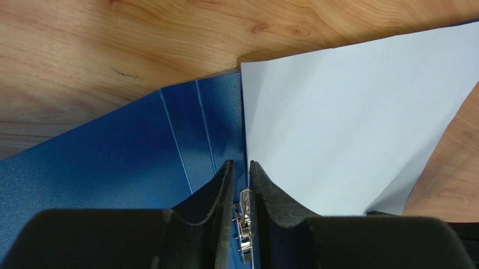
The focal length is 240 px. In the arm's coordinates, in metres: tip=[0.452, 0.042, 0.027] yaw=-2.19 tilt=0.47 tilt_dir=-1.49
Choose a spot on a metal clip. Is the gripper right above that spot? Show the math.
Metal clip: pixel (241, 207)
Spot straight below the gripper: (234, 155)
Offset right in the image ≈ 0.004 m
Offset up in the image ≈ -0.052 m
Image right, in the arm's axes = (cos(yaw), sin(yaw)) = (cos(-2.19), sin(-2.19)) = (-0.580, -0.814)
Image up, in the arm's axes = (-sin(yaw), cos(yaw)) = (0.814, -0.580)
Move = offset right * image right + offset up * image up = 0.004 * (-0.580, -0.814) + (-0.052) * (0.814, -0.580) = (-0.045, 0.027) m
New position = tip + move = (0.452, 0.042) + (-0.045, 0.027) = (0.407, 0.069) m
Distance to move = sqrt((-0.045)^2 + 0.027^2) = 0.052 m
Lined up (within 0.02 m)? 0.052 >= 0.02, so no
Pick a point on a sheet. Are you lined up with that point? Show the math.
Sheet: pixel (351, 105)
Spot straight below the gripper: (234, 155)
Offset right in the image ≈ 0.090 m
Offset up in the image ≈ 0.021 m
Image right, in the arm's axes = (cos(yaw), sin(yaw)) = (cos(-2.19), sin(-2.19)) = (-0.580, -0.814)
Image up, in the arm's axes = (-sin(yaw), cos(yaw)) = (0.814, -0.580)
Move = offset right * image right + offset up * image up = 0.090 * (-0.580, -0.814) + 0.021 * (0.814, -0.580) = (-0.035, -0.085) m
New position = tip + move = (0.452, 0.042) + (-0.035, -0.085) = (0.417, -0.043) m
Distance to move = sqrt((-0.035)^2 + (-0.085)^2) = 0.092 m
Lined up (within 0.02 m)? 0.092 >= 0.02, so no
